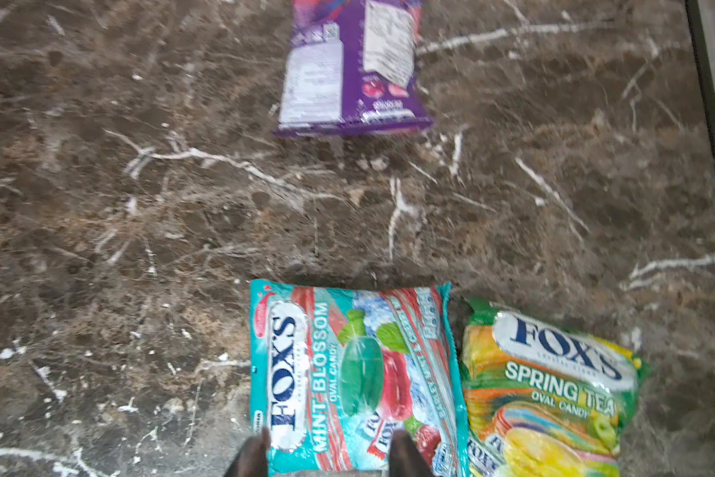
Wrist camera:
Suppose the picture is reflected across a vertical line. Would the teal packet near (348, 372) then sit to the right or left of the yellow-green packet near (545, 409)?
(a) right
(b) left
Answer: a
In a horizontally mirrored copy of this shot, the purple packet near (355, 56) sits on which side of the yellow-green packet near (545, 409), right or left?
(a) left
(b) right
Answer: b
